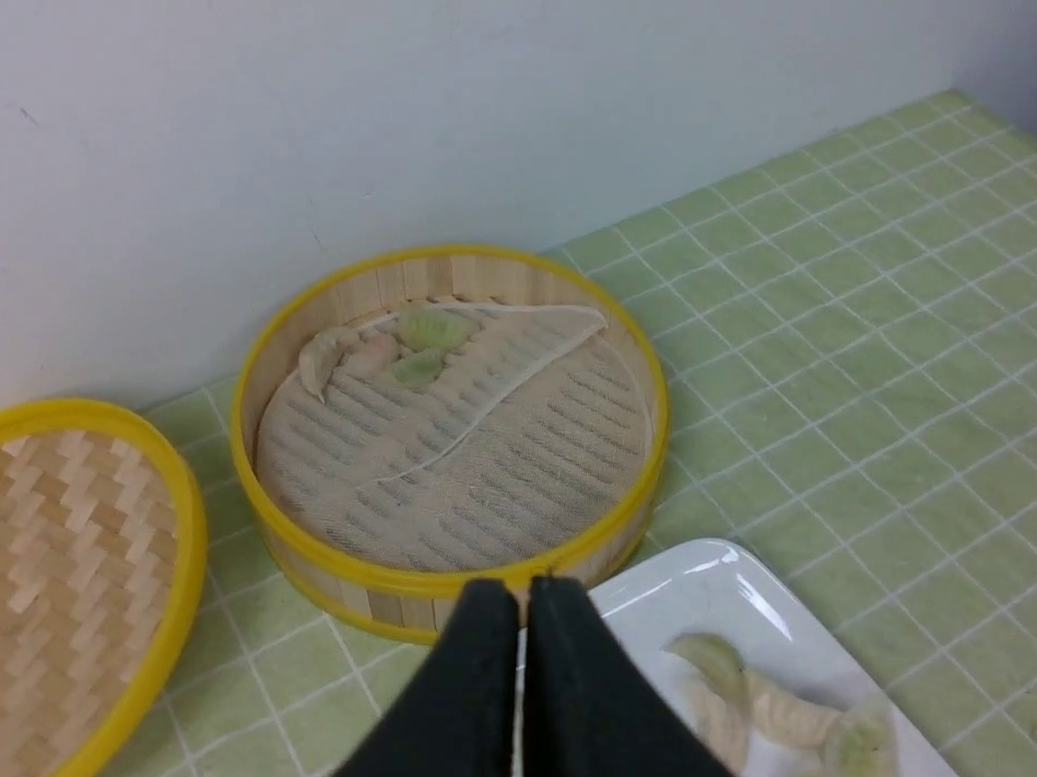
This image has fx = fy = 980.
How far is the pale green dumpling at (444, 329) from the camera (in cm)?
66.2
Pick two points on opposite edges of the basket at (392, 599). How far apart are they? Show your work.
Actual size ~ 25.1 cm
Edge pixels: (252, 505), (656, 358)
Size in pixels = sqrt((656 - 252)**2 + (505 - 358)**2) = 430 px
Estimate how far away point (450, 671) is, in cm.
9.1
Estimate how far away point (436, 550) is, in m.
0.564
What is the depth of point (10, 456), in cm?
59.5
